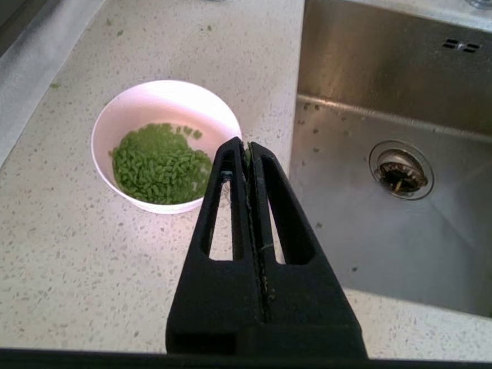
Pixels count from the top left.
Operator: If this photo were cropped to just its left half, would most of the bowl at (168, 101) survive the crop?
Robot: yes
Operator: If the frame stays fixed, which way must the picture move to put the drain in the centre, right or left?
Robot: left
